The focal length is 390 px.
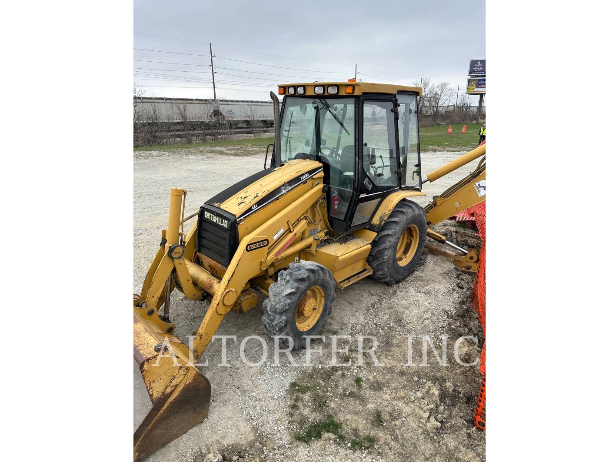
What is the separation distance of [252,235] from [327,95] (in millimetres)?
1732

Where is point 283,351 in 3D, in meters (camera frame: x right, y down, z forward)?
(-0.24, 1.15, 3.74)

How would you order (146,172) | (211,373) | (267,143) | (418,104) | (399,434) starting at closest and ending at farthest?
(399,434), (211,373), (418,104), (146,172), (267,143)

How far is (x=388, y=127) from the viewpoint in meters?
4.49

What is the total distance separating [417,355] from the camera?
3769 millimetres

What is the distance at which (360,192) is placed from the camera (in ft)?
14.1

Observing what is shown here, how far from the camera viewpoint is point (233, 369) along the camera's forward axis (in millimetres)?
3547

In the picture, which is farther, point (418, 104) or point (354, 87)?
point (418, 104)

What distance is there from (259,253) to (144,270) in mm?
2508

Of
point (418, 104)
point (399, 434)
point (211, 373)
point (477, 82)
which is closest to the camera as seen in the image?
point (399, 434)

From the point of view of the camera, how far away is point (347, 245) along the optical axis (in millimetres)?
4409

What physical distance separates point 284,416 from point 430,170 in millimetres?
11566

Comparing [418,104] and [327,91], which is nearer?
[327,91]

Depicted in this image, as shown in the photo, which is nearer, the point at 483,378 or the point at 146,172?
the point at 483,378

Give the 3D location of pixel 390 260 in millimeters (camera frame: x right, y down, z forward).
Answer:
(979, 345, 4618)

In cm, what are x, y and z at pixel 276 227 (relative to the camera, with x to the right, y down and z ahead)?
(-31, -4, 380)

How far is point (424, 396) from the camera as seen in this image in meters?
3.24

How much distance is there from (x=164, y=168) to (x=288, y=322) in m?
11.1

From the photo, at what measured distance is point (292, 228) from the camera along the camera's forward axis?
3987 millimetres

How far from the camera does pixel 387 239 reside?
4563 millimetres

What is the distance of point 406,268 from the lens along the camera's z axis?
4989 mm

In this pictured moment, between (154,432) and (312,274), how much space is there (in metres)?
1.74

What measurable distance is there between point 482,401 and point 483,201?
3.14 metres
